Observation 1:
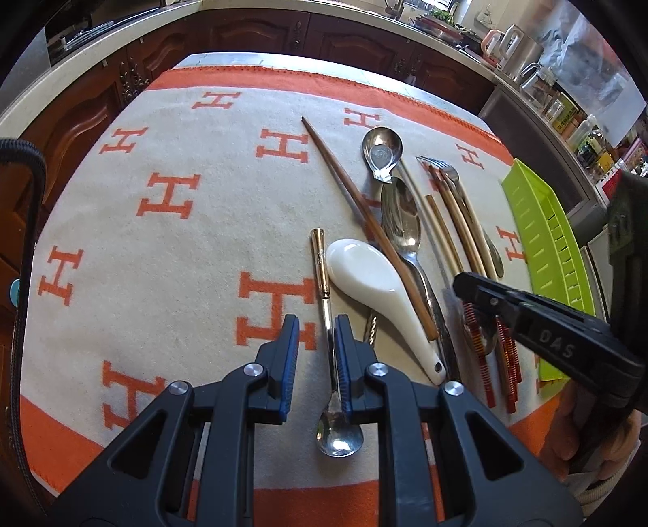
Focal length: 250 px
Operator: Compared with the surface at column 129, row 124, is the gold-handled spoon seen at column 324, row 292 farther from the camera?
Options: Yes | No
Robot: No
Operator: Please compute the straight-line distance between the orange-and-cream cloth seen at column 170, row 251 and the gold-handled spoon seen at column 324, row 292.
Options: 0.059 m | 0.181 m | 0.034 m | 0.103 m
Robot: 0.103 m
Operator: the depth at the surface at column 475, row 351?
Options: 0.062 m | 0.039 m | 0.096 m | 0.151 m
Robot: 0.151 m
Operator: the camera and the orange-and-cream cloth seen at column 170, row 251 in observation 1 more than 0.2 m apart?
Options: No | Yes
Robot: No
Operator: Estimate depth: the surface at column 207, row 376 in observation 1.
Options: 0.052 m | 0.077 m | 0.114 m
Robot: 0.114 m
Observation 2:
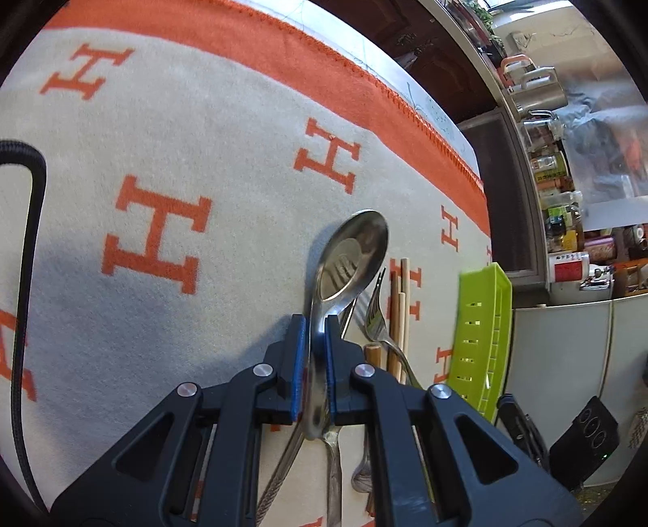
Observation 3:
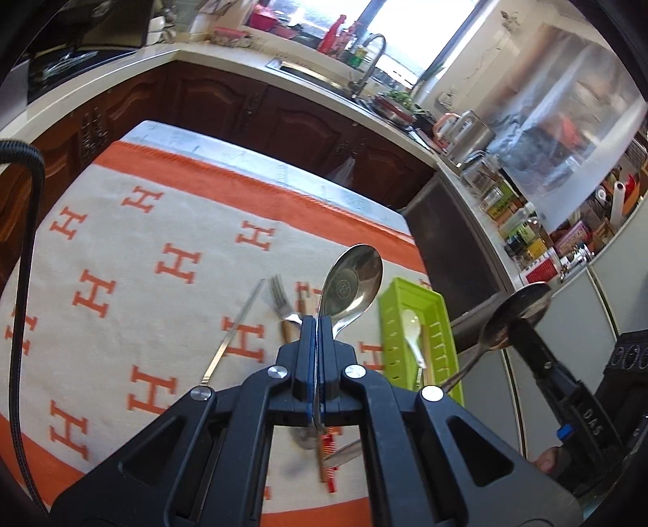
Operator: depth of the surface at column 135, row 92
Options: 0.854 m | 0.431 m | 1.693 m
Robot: 0.431 m
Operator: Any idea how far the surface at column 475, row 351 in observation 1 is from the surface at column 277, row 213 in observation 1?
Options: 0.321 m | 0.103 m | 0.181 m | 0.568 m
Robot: 0.181 m
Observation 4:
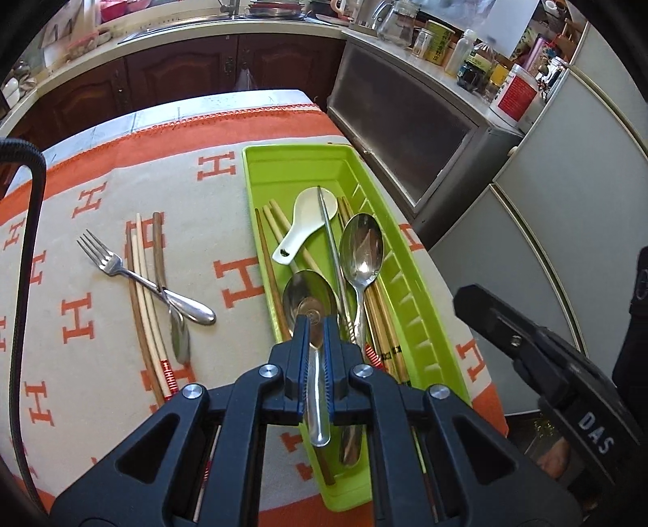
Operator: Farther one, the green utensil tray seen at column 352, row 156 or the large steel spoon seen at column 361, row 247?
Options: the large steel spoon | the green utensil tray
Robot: the green utensil tray
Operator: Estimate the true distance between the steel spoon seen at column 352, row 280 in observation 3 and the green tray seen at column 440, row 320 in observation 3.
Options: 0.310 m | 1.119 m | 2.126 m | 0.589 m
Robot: 0.310 m
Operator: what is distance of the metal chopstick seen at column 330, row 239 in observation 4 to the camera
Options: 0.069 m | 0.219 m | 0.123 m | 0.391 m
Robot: 0.219 m
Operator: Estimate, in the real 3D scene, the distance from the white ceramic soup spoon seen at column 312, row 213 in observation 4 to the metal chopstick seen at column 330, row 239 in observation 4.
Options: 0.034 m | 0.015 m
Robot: 0.034 m
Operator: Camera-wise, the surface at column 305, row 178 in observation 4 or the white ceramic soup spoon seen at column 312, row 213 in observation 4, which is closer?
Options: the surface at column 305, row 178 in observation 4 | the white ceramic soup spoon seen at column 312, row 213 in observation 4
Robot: the white ceramic soup spoon seen at column 312, row 213 in observation 4
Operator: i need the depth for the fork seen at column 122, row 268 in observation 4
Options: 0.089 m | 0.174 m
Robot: 0.174 m
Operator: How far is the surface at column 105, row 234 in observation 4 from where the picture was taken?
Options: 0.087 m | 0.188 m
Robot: 0.188 m
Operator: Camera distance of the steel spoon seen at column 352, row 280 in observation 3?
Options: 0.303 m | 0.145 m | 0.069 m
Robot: 0.145 m
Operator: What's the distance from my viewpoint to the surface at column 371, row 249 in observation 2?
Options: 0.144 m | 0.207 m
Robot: 0.144 m
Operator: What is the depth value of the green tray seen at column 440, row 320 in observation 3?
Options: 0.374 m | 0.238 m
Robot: 0.374 m
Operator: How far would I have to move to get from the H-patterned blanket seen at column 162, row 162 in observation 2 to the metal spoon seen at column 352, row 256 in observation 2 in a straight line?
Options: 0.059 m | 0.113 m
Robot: 0.113 m
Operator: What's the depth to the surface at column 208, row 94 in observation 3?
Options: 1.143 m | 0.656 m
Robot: 0.656 m
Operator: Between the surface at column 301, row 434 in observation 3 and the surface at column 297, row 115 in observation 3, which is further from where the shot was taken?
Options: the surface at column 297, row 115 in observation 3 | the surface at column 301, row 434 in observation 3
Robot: the surface at column 297, row 115 in observation 3
